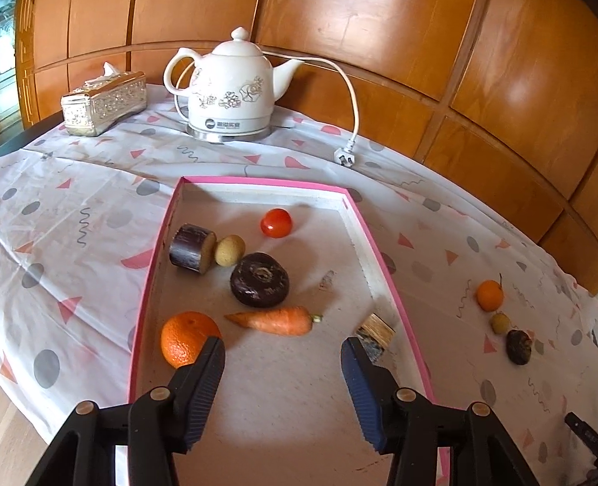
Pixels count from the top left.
Query: Where along the depth axis is the spot at x=217, y=406, counting from the camera, in m? Answer in a sentence.
Result: The z-distance from the camera to the spot at x=217, y=406 is 0.14m.
Query: Let me know the depth of the spot at x=260, y=137. In m, please. Tell me briefly.
Result: Measured from the camera, the spot at x=260, y=137 is 0.43m away.
Query: From the viewpoint of this shot, is the spot at x=295, y=234 under 0.1m away? Write 1 for yes and 0 for no.
Result: 0
Query: how far away is the spot at x=252, y=446 from the camera in this shot
In m, please. Answer in a sentence.
Result: Seen from the camera, the spot at x=252, y=446 lies at a depth of 0.12m.
Query: Compute the depth of the spot at x=445, y=415 in camera coordinates. In m, please. Answer in a sentence.
Result: The distance from the camera to the spot at x=445, y=415 is 0.06m.
Query: Seen from the camera, which is farther off, the spot at x=313, y=381 or the spot at x=426, y=303? Answer in a sentence.
Result: Checking the spot at x=313, y=381 against the spot at x=426, y=303, the farther from the camera turns out to be the spot at x=426, y=303.
Query: Distance between the spot at x=295, y=234 and the spot at x=445, y=415 please
In m, please. Answer in a sentence.
Result: The Euclidean distance from the spot at x=295, y=234 to the spot at x=445, y=415 measures 0.22m.
